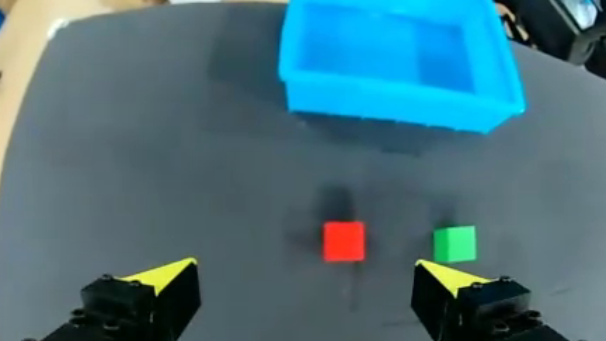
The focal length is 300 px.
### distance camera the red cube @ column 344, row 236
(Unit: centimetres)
22.5 centimetres from the camera.

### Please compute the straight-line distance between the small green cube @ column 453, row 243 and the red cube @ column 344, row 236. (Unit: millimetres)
About 98 millimetres, straight-line.

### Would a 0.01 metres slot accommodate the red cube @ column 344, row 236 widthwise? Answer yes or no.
No.

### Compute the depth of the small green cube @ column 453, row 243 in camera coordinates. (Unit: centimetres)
I'd estimate 22.4 centimetres.

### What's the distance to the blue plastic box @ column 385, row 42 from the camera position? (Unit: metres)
That's 0.316 metres.

